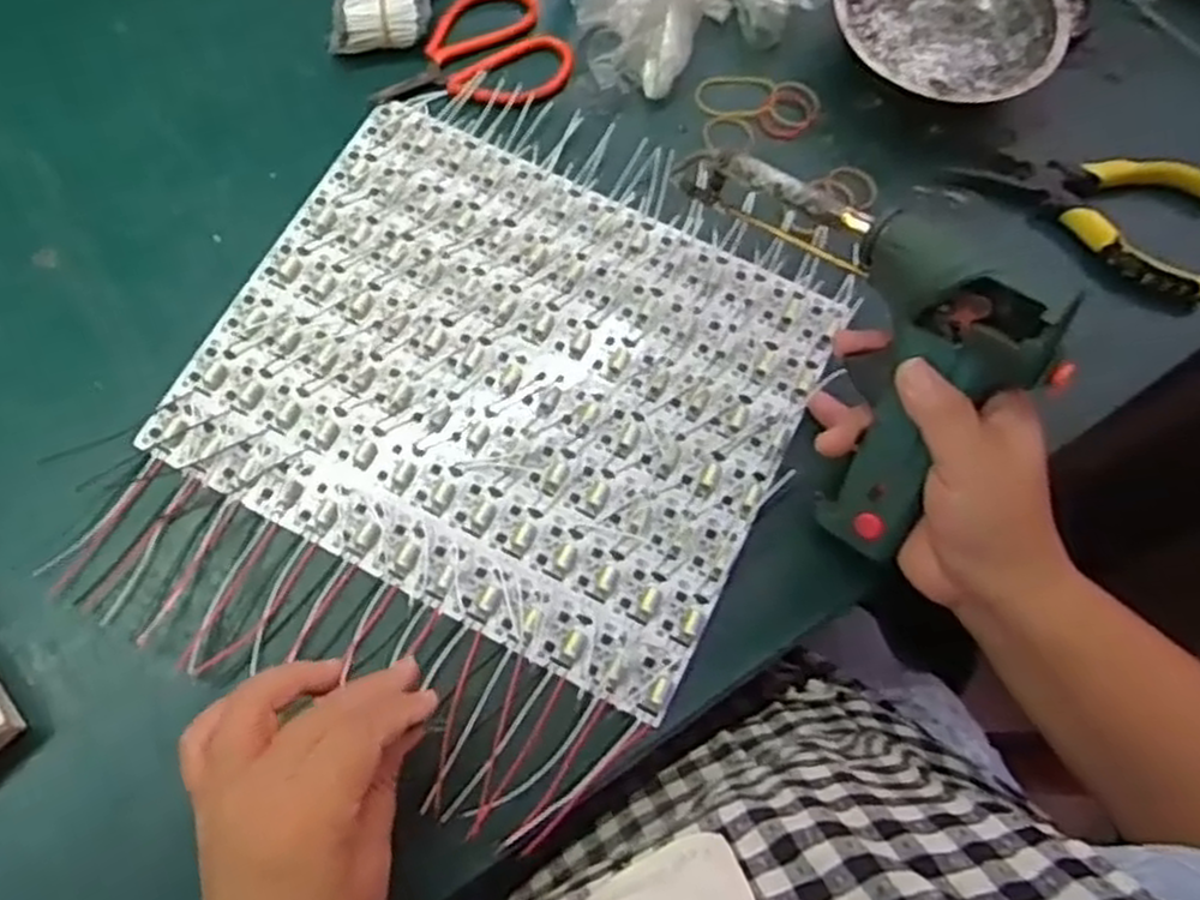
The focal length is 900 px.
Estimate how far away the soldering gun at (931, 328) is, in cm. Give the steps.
Opposite edges: (679, 184), (1071, 364)
True span ≈ 19.2 cm
Apparent span = √((1071 − 679)² + (364 − 184)²) = 431 px
Depth = focal length × true span ÷ apparent span = 900 × 19.2 ÷ 431 = 40.1 cm
